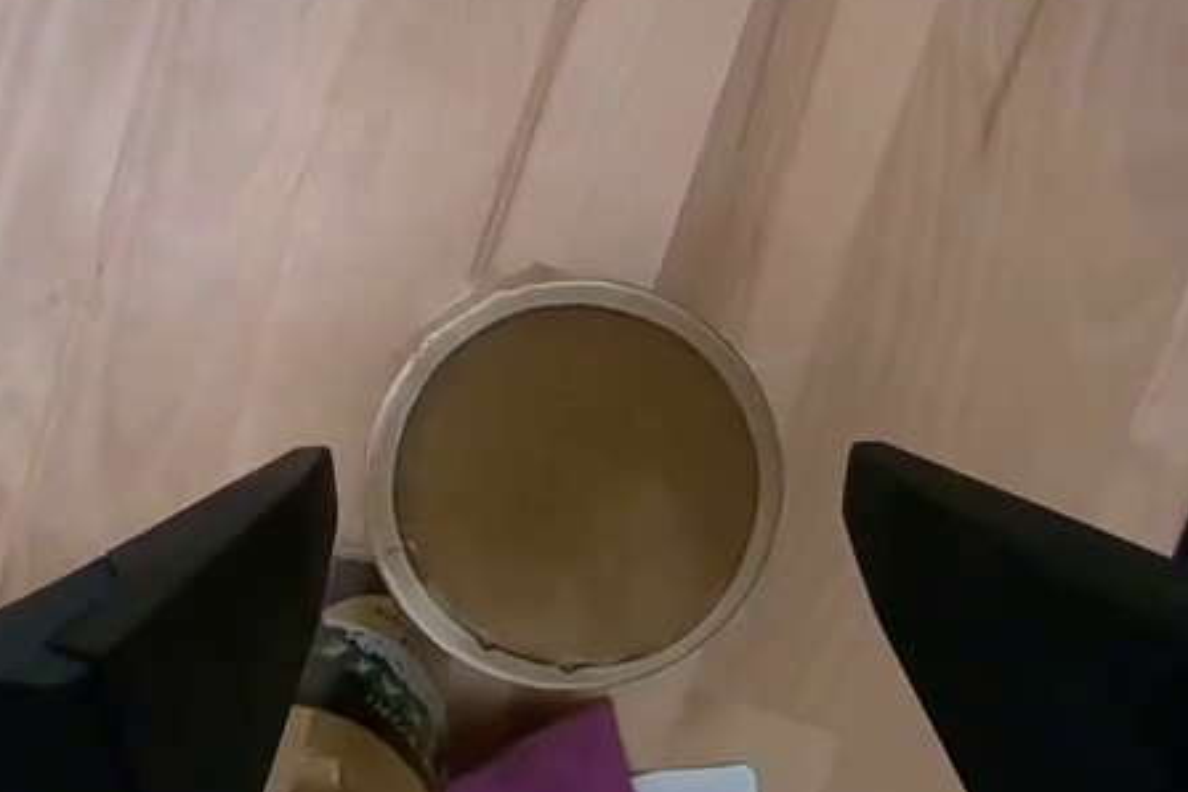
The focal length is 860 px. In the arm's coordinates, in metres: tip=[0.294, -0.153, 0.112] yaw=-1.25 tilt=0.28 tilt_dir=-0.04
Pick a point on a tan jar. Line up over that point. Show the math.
Tan jar: at (575, 474)
Spot straight below the gripper: (564, 472)
Gap right in the image ~ 0.001 m
Gap up in the image ~ 0.000 m
Image right, in the arm's axes = (cos(yaw), sin(yaw)) = (cos(-1.25), sin(-1.25)) = (0.315, -0.949)
Image up, in the arm's axes = (-sin(yaw), cos(yaw)) = (0.949, 0.315)
Move = gap right * image right + gap up * image up = 0.001 * (0.315, -0.949) + 0.000 * (0.949, 0.315) = (0.000, -0.001) m
New position = tip + move = (0.294, -0.153) + (0.000, -0.001) = (0.294, -0.154) m
Distance to move = sqrt(0.000**2 + (-0.001)**2) = 0.001 m
Already lined up (within 0.02 m)? 0.001 < 0.02, so yes
